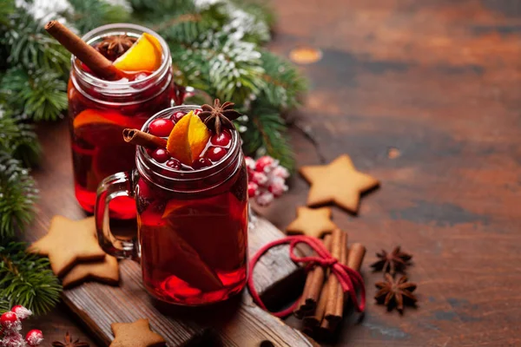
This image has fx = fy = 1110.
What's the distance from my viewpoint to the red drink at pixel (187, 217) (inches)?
about 29.4 inches
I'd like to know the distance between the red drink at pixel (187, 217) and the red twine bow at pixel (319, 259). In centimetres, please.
about 13.7 centimetres
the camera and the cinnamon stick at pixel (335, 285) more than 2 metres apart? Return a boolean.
false
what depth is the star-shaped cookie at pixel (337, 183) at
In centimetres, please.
about 91.5 centimetres
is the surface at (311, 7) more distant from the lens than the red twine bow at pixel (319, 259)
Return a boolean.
true
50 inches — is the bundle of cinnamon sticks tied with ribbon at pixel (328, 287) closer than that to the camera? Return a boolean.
true
